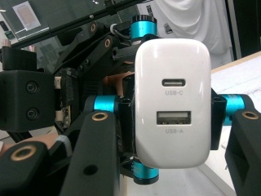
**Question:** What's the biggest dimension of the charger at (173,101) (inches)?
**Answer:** Roughly 2.3 inches.

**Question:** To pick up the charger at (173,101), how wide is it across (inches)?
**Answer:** Just about 1.4 inches.

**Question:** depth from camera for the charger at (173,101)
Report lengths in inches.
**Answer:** Around 3.1 inches.

